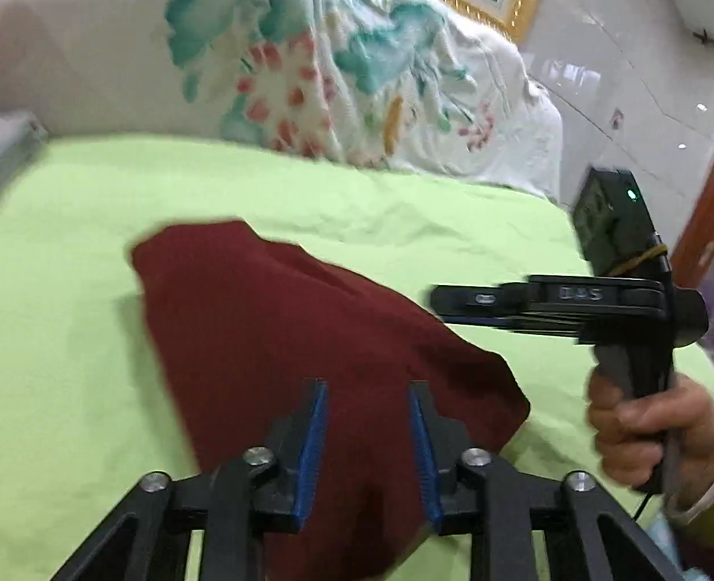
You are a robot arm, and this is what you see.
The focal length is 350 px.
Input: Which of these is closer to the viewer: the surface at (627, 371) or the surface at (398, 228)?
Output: the surface at (627, 371)
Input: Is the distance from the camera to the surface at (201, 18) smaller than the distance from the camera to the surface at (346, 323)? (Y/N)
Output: N
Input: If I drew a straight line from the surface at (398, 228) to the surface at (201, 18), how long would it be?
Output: 0.452 m
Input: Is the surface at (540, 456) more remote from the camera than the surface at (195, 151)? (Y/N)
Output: N
